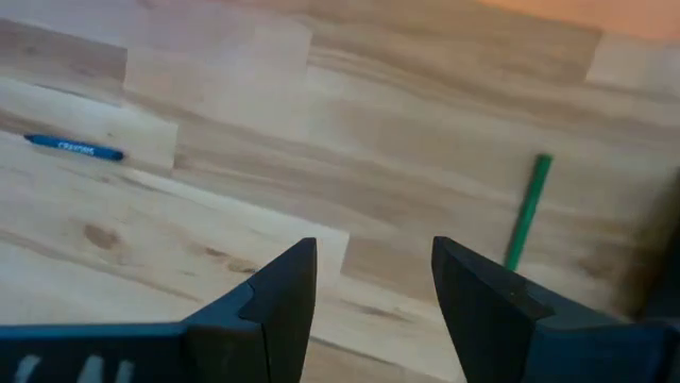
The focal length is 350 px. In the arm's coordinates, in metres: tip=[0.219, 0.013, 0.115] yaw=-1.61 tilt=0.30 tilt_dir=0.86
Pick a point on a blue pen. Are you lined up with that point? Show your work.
Blue pen: pixel (83, 148)
Spot straight below the gripper: (407, 186)
Offset right in the image ≈ -0.254 m
Offset up in the image ≈ 0.024 m
Image right, in the arm's axes = (cos(yaw), sin(yaw)) = (cos(-1.61), sin(-1.61)) = (-0.039, -0.999)
Image up, in the arm's axes = (-sin(yaw), cos(yaw)) = (0.999, -0.039)
Move = offset right · image right + offset up · image up = -0.254 · (-0.039, -0.999) + 0.024 · (0.999, -0.039) = (0.034, 0.253) m
Target = tip + move = (0.219, 0.013) + (0.034, 0.253) = (0.253, 0.266) m
Length of the move = √(0.034² + 0.253²) = 0.255 m
Lined up (within 0.02 m)? 0.255 ≥ 0.02, so no
